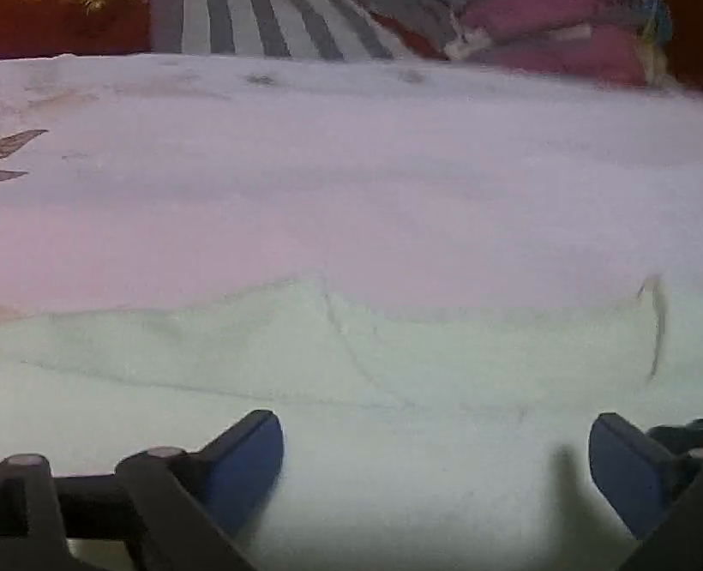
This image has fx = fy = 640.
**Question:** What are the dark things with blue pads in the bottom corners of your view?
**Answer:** My gripper's fingers

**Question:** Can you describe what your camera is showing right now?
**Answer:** I'm looking across a pale fabric-covered surface, tinted pink farther away and greenish-white up close, with a fold or edge of cloth running across it. My dark gripper fingers with blue inner pads reach in from the bottom corners. At the back there are grey and white stripes, some pink fabric and patches of dark red.

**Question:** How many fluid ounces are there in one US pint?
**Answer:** 16 fluid ounces

**Question:** How far do you reckon the point at (366, 366) is from the point at (366, 169)? Answer in a sentence.
**Answer:** Going straight from the point at (366, 366) to the point at (366, 169) covers 12.1 cm.

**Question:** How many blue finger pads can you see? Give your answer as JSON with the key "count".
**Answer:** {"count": 2}

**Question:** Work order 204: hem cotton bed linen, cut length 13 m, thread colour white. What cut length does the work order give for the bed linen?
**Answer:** The work order gives a cut length of 13 m.

